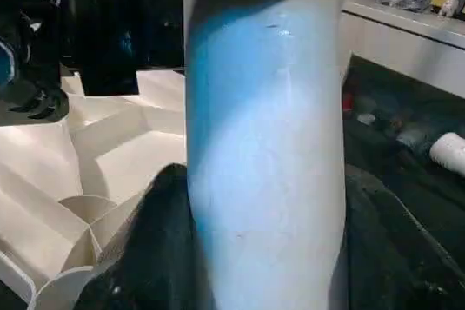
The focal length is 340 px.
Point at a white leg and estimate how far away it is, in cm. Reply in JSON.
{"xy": [265, 162], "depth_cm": 7.7}
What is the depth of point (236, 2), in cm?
7.8
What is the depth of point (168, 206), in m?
0.08
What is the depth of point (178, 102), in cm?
44.5
